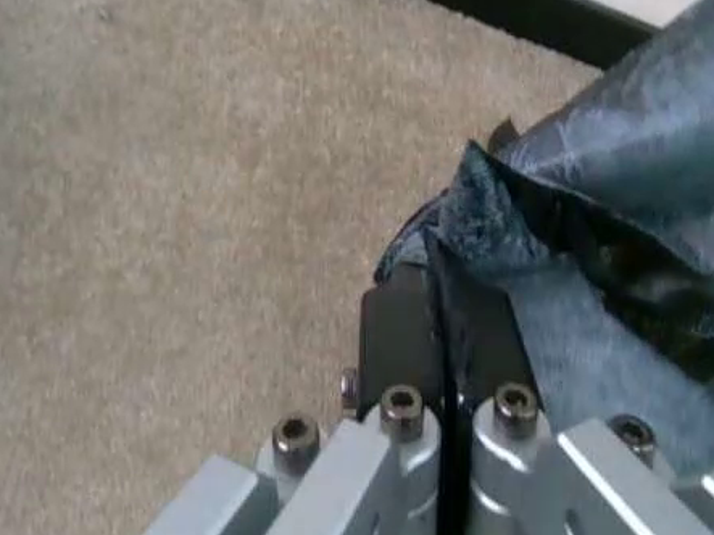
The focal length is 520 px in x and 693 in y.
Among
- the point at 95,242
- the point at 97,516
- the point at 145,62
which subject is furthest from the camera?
the point at 145,62

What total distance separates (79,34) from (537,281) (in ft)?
1.395

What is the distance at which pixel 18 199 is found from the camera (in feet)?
1.140

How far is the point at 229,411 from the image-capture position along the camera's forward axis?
12.40 inches

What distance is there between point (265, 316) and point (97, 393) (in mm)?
104

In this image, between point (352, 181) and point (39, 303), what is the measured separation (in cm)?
22.3

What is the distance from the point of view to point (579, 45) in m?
0.548

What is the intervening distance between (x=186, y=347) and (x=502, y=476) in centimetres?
27.5

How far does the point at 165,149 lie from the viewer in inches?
15.51

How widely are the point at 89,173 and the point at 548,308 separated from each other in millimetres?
345

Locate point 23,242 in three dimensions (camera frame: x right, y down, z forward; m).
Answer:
(-0.211, -0.012, 0.335)

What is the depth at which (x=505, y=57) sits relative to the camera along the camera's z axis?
53.4 cm

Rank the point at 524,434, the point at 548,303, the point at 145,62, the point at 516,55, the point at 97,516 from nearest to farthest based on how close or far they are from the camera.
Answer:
the point at 524,434, the point at 548,303, the point at 97,516, the point at 145,62, the point at 516,55

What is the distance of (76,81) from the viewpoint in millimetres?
403

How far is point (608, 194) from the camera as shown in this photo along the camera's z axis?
0.108m

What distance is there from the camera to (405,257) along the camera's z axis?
0.134m

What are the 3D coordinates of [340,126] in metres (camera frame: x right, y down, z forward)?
(-0.013, -0.089, 0.443)

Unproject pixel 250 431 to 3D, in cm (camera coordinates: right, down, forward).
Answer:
(-6.3, 7.3, 31.3)

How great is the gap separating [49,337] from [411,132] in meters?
0.298

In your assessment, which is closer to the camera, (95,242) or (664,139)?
(664,139)

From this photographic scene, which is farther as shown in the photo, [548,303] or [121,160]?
[121,160]

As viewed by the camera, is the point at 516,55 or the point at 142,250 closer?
the point at 142,250

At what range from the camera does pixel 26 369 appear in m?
0.301
